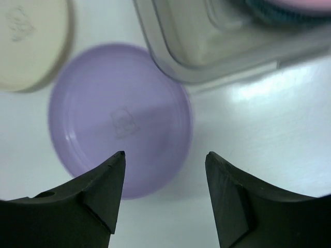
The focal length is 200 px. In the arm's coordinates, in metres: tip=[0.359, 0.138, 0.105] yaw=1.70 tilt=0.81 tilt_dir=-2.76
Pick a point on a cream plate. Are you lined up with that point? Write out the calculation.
Cream plate: at (31, 43)
Going straight down, the gripper lands at: (189, 136)
Offset right in the image ~ -0.232 m
Offset up in the image ~ 0.132 m
Image right, in the arm's axes = (cos(yaw), sin(yaw)) = (cos(1.70), sin(1.70)) = (-0.129, 0.992)
Image up, in the arm's axes = (-sin(yaw), cos(yaw)) = (-0.992, -0.129)
Move = offset right * image right + offset up * image up = -0.232 * (-0.129, 0.992) + 0.132 * (-0.992, -0.129) = (-0.101, -0.247) m
New position = tip + move = (0.359, 0.138) + (-0.101, -0.247) = (0.258, -0.109) m
Distance to move = sqrt((-0.101)**2 + (-0.247)**2) = 0.267 m
Lined up (within 0.02 m)? 0.267 >= 0.02, so no
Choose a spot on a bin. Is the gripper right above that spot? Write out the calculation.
Bin: at (217, 46)
Going straight down, the gripper lands at: (189, 136)
Offset right in the image ~ 0.034 m
Offset up in the image ~ 0.108 m
Image right, in the arm's axes = (cos(yaw), sin(yaw)) = (cos(1.70), sin(1.70)) = (-0.129, 0.992)
Image up, in the arm's axes = (-sin(yaw), cos(yaw)) = (-0.992, -0.129)
Move = offset right * image right + offset up * image up = 0.034 * (-0.129, 0.992) + 0.108 * (-0.992, -0.129) = (-0.112, 0.020) m
New position = tip + move = (0.359, 0.138) + (-0.112, 0.020) = (0.247, 0.158) m
Distance to move = sqrt((-0.112)**2 + 0.020**2) = 0.114 m
Lined up (within 0.02 m)? 0.114 >= 0.02, so no
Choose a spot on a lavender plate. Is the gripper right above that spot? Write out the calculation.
Lavender plate: at (119, 118)
Going straight down, the gripper lands at: (189, 136)
Offset right in the image ~ -0.095 m
Offset up in the image ~ 0.021 m
Image right, in the arm's axes = (cos(yaw), sin(yaw)) = (cos(1.70), sin(1.70)) = (-0.129, 0.992)
Image up, in the arm's axes = (-sin(yaw), cos(yaw)) = (-0.992, -0.129)
Move = offset right * image right + offset up * image up = -0.095 * (-0.129, 0.992) + 0.021 * (-0.992, -0.129) = (-0.009, -0.097) m
New position = tip + move = (0.359, 0.138) + (-0.009, -0.097) = (0.350, 0.041) m
Distance to move = sqrt((-0.009)**2 + (-0.097)**2) = 0.097 m
Lined up (within 0.02 m)? 0.097 >= 0.02, so no
